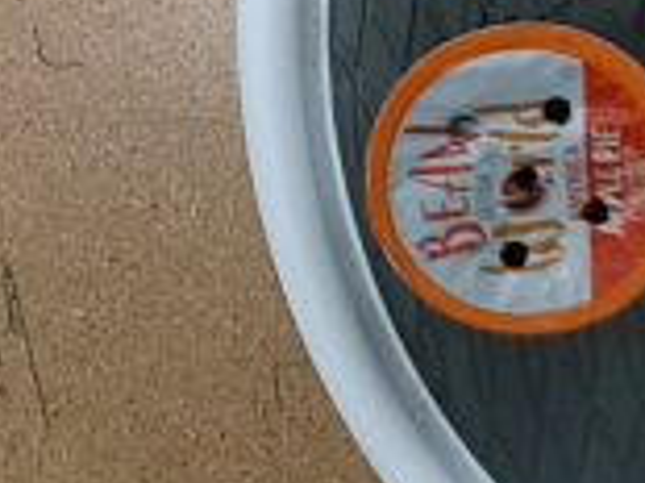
The spot at pixel <181, 314> sits 45 cm from the camera.
From the camera's viewpoint, the closer of the spot at pixel <547, 376> and the spot at pixel <397, 176> is the spot at pixel <397, 176>.
As far as I can tell, the spot at pixel <393, 360> is 25 cm from the camera.
Depth-wise, the spot at pixel <176, 89> exceeds the spot at pixel <293, 93> by 19 cm.
